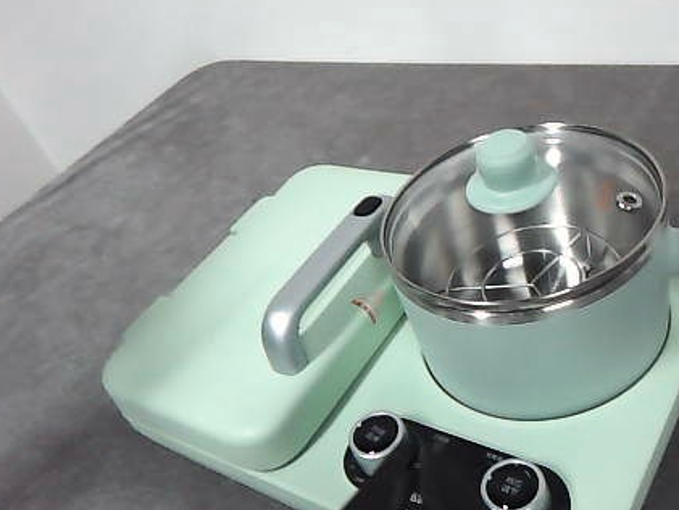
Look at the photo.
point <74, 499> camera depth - 543 millimetres
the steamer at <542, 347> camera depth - 356 millimetres
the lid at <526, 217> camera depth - 379 millimetres
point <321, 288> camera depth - 448 millimetres
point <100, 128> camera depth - 1496 millimetres
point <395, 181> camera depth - 561 millimetres
